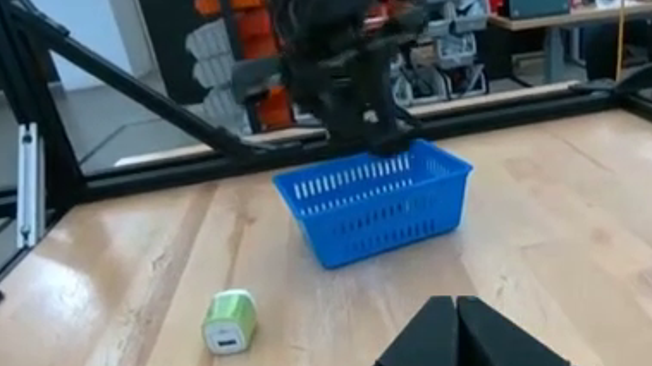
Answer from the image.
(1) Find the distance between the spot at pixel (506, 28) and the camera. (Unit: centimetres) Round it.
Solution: Estimated at 208cm.
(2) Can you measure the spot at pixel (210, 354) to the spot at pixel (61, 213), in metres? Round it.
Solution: About 0.42m apart.
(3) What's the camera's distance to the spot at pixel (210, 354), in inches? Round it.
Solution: The camera is 15in from the spot at pixel (210, 354).
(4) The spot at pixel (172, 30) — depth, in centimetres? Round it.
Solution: Maybe 357cm.
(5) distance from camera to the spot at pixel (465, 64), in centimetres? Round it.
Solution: It's roughly 217cm from the lens.
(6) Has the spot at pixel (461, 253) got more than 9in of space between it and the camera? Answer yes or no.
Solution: Yes
